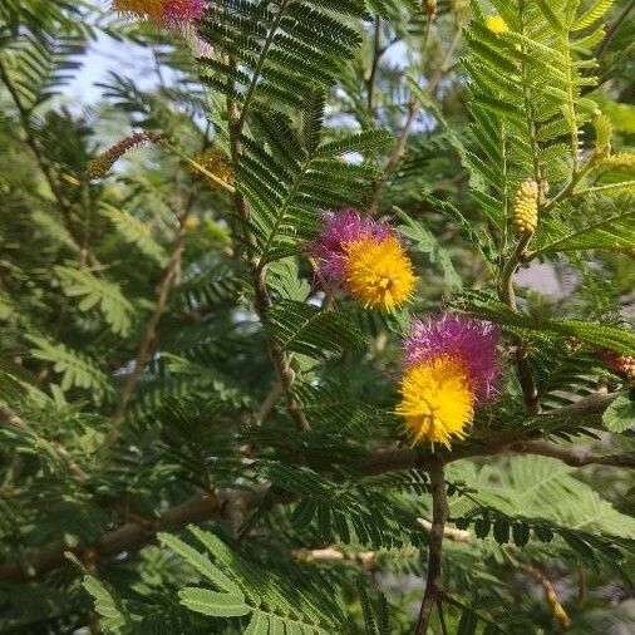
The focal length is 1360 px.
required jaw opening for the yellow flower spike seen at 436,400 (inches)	1
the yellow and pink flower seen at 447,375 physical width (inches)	1
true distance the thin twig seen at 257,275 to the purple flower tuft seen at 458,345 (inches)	3
